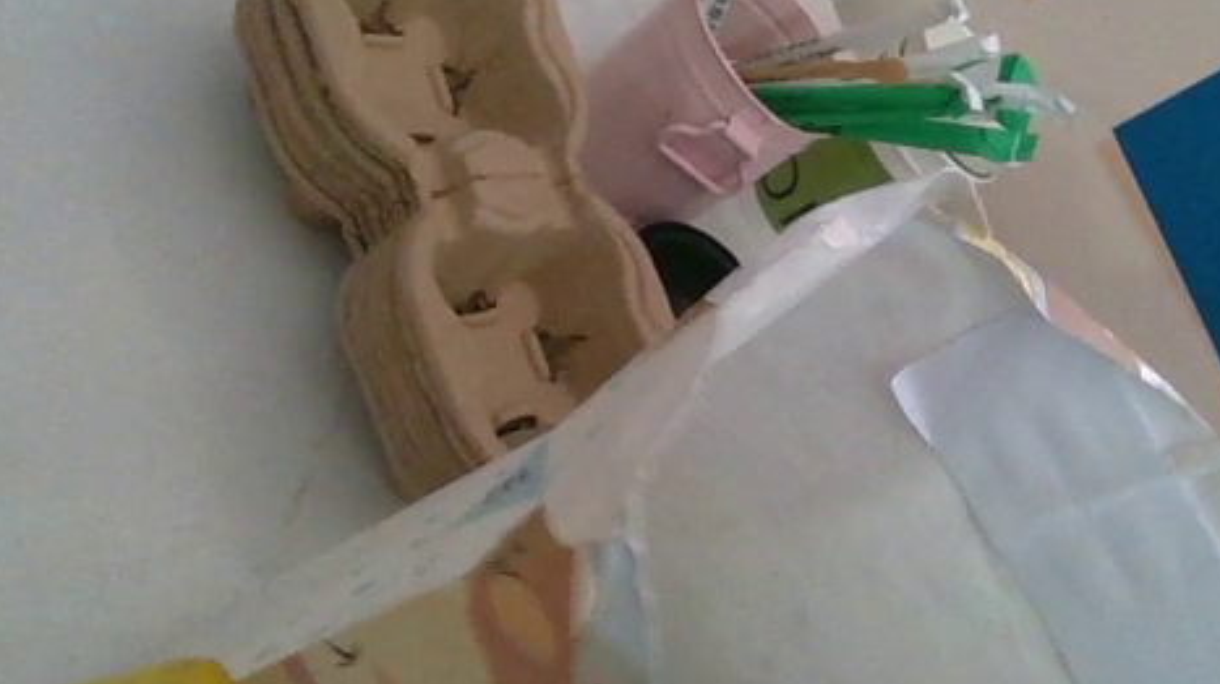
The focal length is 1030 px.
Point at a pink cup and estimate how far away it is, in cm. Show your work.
Pixel: (680, 134)
Endpoints: (636, 29), (766, 171)
Apparent size = sqrt((766 - 636)^2 + (171 - 29)^2) = 193 px
Real size ≈ 8.3 cm
Distance from the camera = focal length * real size / apparent size = 1030 * 8.3 / 193 = 44.3 cm
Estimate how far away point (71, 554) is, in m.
0.28
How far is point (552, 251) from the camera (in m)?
0.37
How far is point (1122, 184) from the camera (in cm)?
73.4
